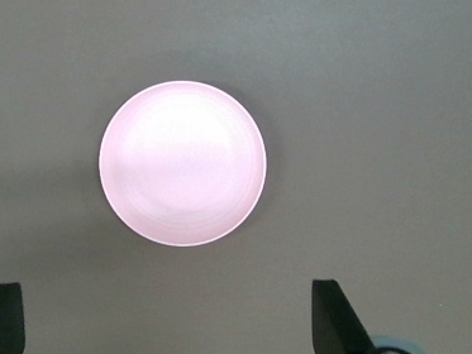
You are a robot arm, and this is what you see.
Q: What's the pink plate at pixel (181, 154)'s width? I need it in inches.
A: 7.7
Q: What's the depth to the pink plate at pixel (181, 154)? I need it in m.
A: 0.593
